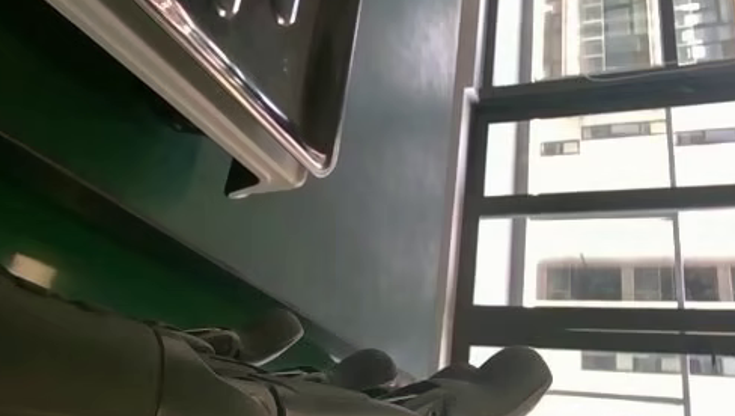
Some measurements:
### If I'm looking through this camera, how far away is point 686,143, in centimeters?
240.4 centimeters

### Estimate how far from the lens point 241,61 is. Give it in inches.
6.9 inches

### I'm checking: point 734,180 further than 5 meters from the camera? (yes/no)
No

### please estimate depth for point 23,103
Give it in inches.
6.6 inches

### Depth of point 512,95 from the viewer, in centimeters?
262.9 centimeters

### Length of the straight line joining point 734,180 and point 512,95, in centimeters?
87.0 centimeters

